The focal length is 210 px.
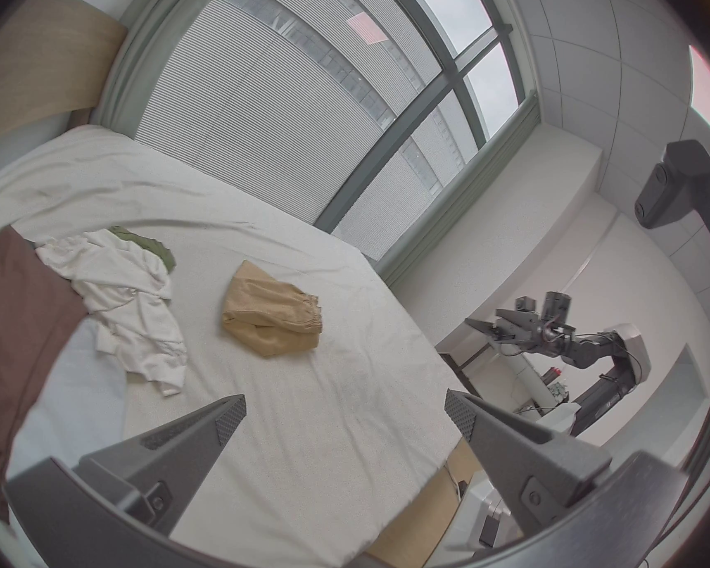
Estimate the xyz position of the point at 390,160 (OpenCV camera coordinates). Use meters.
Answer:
(0.268, -0.900, 1.437)

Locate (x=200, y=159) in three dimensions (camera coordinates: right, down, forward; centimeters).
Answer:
(-84.4, -70.2, 90.7)

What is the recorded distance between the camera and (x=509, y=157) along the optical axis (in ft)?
5.74

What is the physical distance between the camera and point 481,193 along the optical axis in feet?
6.32

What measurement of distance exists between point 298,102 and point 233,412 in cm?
146.0

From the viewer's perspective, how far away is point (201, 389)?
0.867 ft

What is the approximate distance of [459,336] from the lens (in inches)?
85.07

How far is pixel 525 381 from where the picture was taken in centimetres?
175.3

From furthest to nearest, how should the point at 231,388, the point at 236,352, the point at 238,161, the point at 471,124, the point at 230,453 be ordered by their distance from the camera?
the point at 471,124 > the point at 238,161 > the point at 236,352 > the point at 231,388 > the point at 230,453

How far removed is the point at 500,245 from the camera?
1.78m

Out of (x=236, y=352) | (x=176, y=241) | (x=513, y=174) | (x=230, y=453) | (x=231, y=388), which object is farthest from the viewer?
(x=513, y=174)

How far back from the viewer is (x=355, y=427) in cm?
41.3

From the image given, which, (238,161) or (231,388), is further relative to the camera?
(238,161)

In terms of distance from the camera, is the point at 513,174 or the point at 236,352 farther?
the point at 513,174

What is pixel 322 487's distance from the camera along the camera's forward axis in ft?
0.86

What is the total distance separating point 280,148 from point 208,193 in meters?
0.61

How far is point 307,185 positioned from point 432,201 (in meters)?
1.17

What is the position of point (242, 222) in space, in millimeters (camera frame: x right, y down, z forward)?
(-438, -244, 754)

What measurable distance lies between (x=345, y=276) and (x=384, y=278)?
1.06 m

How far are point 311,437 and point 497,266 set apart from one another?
2.06 meters

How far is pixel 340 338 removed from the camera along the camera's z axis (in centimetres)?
63.4

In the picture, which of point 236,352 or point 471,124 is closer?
point 236,352

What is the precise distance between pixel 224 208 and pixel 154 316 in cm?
64.3
